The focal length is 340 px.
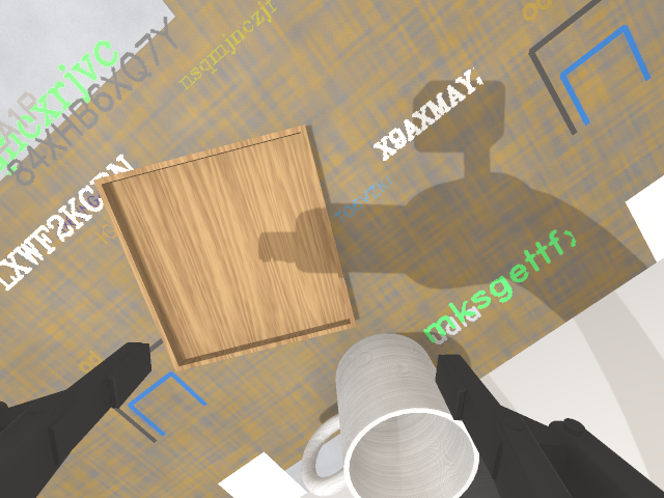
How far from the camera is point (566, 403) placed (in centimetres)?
53.0

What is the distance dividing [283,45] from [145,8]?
3.18 inches

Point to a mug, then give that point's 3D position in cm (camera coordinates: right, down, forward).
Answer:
(396, 443), at (4.8, 14.3, 25.0)

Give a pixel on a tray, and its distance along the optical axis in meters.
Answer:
[231, 248], 0.233 meters

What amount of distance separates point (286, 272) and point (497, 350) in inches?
6.91

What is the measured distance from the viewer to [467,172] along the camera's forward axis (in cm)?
23.0

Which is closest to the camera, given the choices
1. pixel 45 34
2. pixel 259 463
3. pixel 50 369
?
pixel 45 34

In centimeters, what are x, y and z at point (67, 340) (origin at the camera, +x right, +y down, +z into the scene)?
(-19.2, 6.7, 24.9)

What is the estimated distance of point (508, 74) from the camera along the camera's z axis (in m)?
0.22

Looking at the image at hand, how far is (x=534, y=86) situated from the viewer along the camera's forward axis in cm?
21.8

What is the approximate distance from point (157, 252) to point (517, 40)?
0.880 feet

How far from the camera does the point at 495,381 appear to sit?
0.65 m

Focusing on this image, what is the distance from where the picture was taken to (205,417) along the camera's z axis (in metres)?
0.27

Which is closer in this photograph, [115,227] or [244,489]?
[115,227]

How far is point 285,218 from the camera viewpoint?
0.754 feet

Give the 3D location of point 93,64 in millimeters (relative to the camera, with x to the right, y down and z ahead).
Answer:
(-142, -110, 203)

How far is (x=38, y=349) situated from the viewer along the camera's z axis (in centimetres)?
24.9

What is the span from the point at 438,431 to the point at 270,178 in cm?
20.8

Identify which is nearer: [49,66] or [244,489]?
[49,66]
